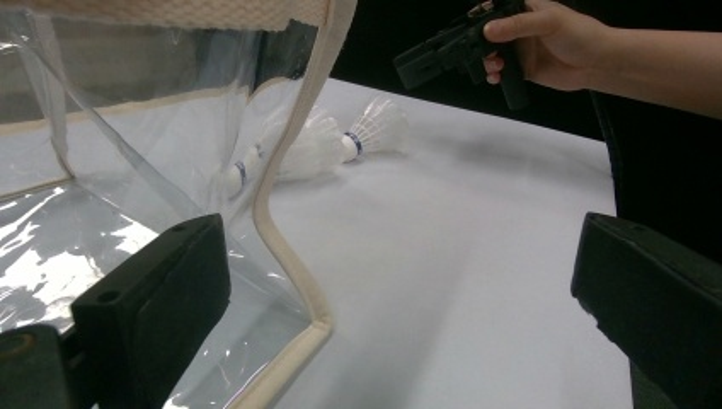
| the surface at (617, 247) depth estimate | 77 mm |
| the surface at (607, 256) or the surface at (443, 220) farther away | the surface at (443, 220) |
| the surface at (101, 200) distance from viewpoint | 261 mm |
